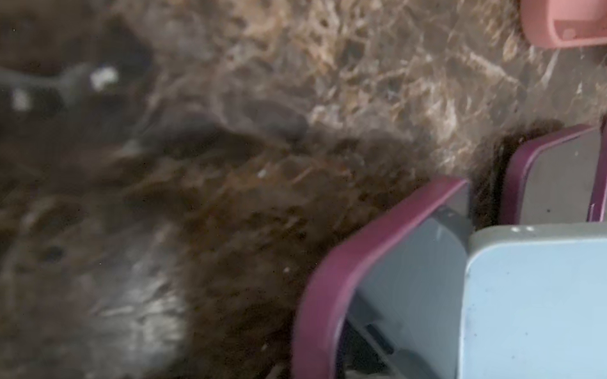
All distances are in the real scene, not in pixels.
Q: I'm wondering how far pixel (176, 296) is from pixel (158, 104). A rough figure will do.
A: 3 cm
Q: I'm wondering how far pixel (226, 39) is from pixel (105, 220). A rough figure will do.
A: 3 cm
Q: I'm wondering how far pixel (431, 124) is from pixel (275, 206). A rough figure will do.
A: 5 cm
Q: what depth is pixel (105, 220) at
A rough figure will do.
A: 7 cm
